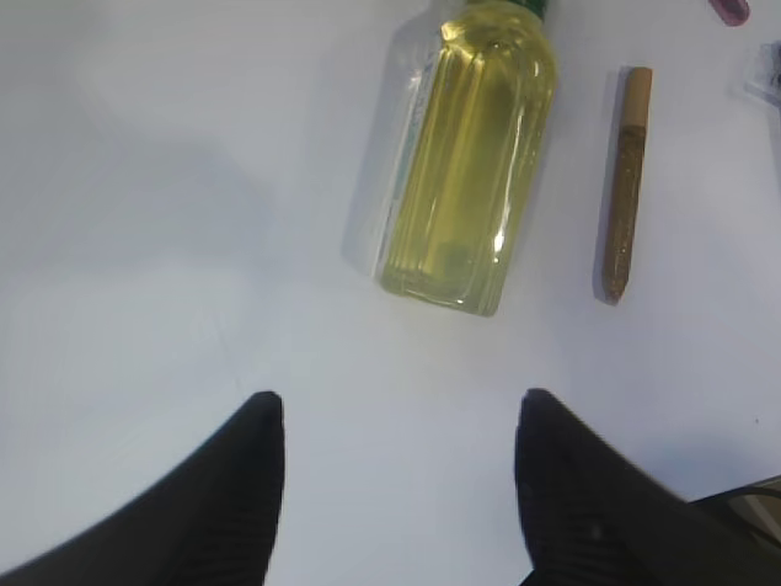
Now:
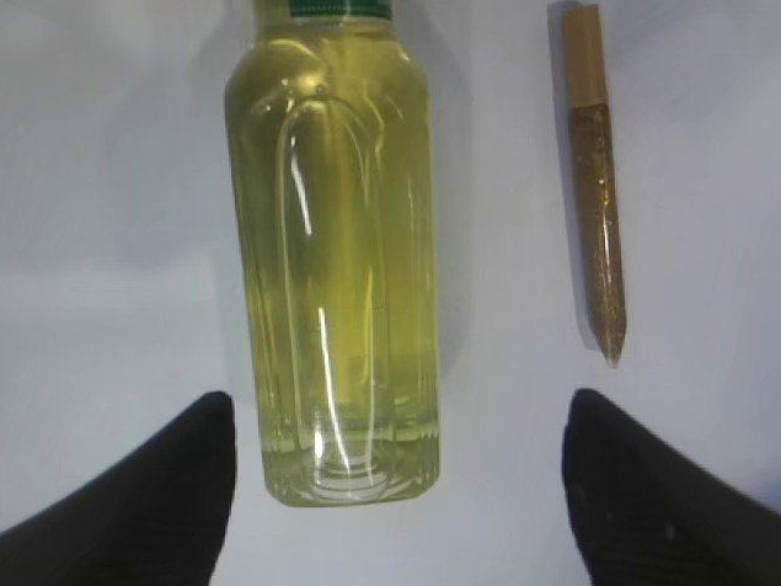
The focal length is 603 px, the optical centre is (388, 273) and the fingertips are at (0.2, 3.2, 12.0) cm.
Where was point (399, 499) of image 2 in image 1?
[467, 312]
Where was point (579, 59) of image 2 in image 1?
[636, 97]
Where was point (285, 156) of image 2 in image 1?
[468, 79]
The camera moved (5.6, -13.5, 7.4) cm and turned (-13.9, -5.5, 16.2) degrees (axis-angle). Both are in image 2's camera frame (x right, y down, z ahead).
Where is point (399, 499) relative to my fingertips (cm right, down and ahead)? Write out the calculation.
Match in image 1: (467, 312)
Lens distortion: small
With the camera's turn undone = (467, 312) rotated by (13.9, 5.5, -16.2) degrees = (515, 133)
Shift in y = 133 − 499 = -366 px
Pixels from centre = 133 − 273 = -140 px
Depth = (focal length × move down − pixels from centre × move ahead) / shift = (603 × (-13.5) − (-140) × 7.4) / (-366) = (-8140.5 − (-1036)) / (-366) = -7104.5 / (-366) = 19.4 cm
Right of the camera = (x − centre x) × depth / focal length = (399 − 388) × 19.4 / 603 = 0.4 cm
Down from the camera = (y − centre y) × depth / focal length = (499 − 273) × 19.4 / 603 = 7.3 cm
From the fingertips = (right, down, depth) − fingertips = (0.4, 7.3, 19.4) − (0.2, 3.2, 12.0) = (0.2, 4.1, 7.4) cm
Is that point where the fingertips would close? no
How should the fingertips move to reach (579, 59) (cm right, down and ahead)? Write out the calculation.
Match in image 1: (636, 97)
Lens distortion: small
With the camera's turn undone = (636, 97) rotated by (13.9, 5.5, -16.2) degrees = (650, -175)
Shift in y = -175 − 59 = -234 px
Pixels from centre = -175 − 273 = -448 px
Depth = (focal length × move down − pixels from centre × move ahead) / shift = (603 × (-13.5) − (-448) × 7.4) / (-234) = (-8140.5 − (-3315.2)) / (-234) = -4825.3 / (-234) = 20.6 cm
Right of the camera = (x − centre x) × depth / focal length = (579 − 388) × 20.6 / 603 = 6.5 cm
Down from the camera = (y − centre y) × depth / focal length = (59 − 273) × 20.6 / 603 = -7.3 cm
From the fingertips = (right, down, depth) − fingertips = (6.5, -7.3, 20.6) − (0.2, 3.2, 12.0) = (6.3, -10.5, 8.6) cm
Is that point where the fingertips would close? no
